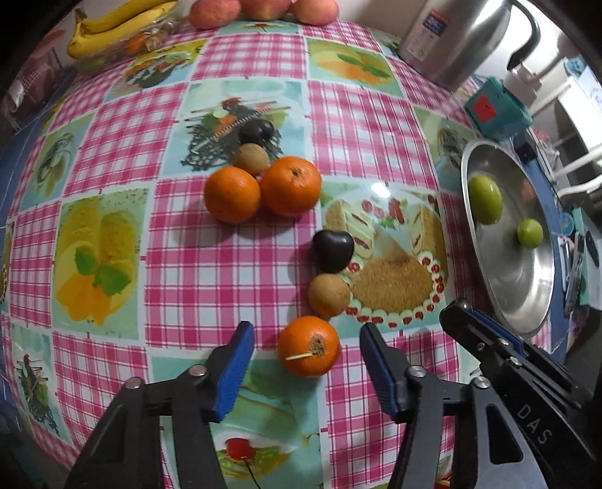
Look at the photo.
### What's the camera's distance to the point at column 205, row 273 (inches)?
5.6

### What's the z-distance of the point at column 130, row 135 from the camera (inches)?
5.7

### what depth is the point at column 260, row 310 at
Answer in inches.
5.7

### How far back from the lens is the point at column 244, row 115 (inches)?
6.5

### Quick one: depth of the point at column 424, row 200 (inches)?
7.1

### Tell me how far it is between the point at column 205, row 273 and the point at column 260, row 310. Answer in inches.
1.7

### what is distance of the point at column 410, row 316 to the camera
Answer in inches.
6.4

### distance from camera to the point at column 399, row 429 (inches)?
5.3

